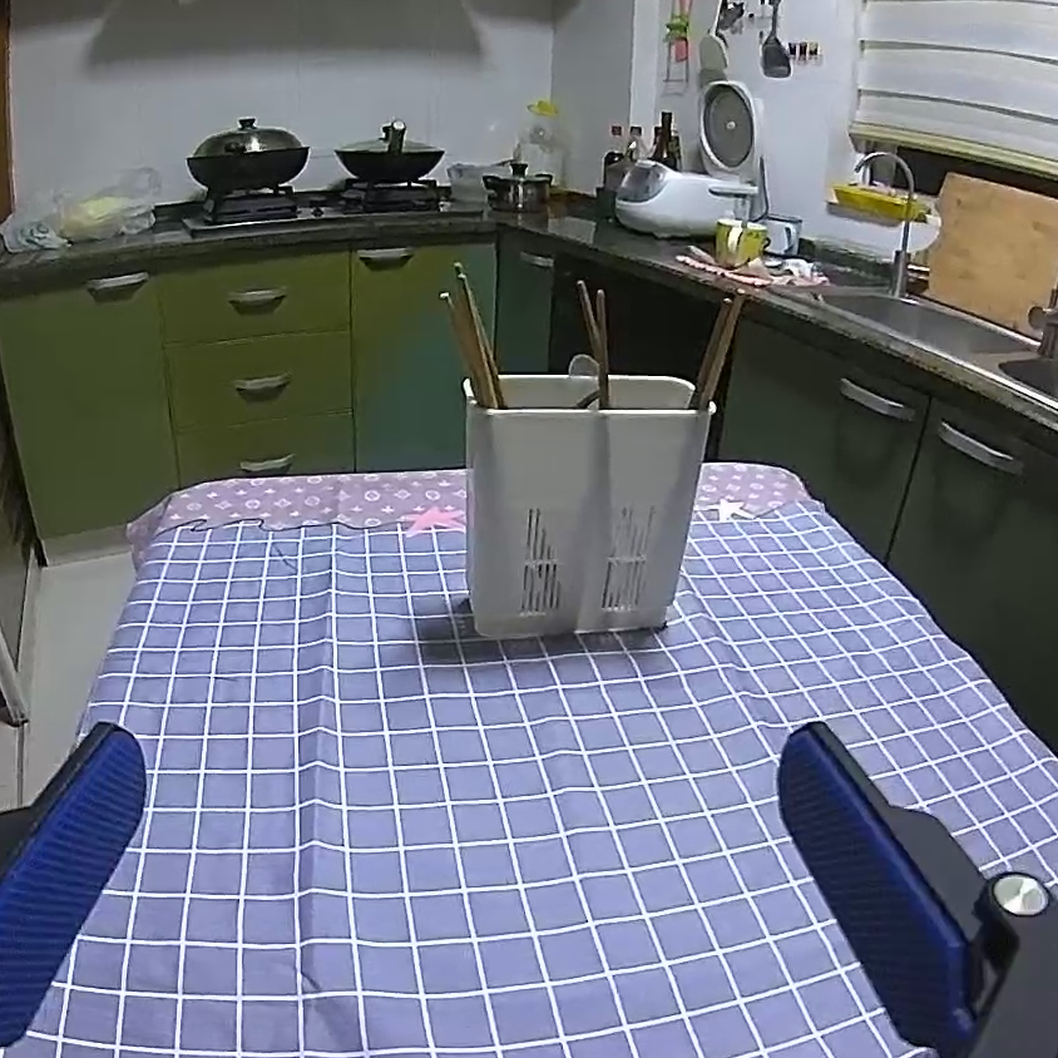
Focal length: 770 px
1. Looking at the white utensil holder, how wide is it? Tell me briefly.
The white utensil holder: about 14.0 centimetres.
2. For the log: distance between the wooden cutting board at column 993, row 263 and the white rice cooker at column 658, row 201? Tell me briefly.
That's roughly 76.6 centimetres.
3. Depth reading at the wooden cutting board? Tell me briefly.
116.3 centimetres or so.
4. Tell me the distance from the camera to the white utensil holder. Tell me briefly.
It's about 45.1 centimetres away.
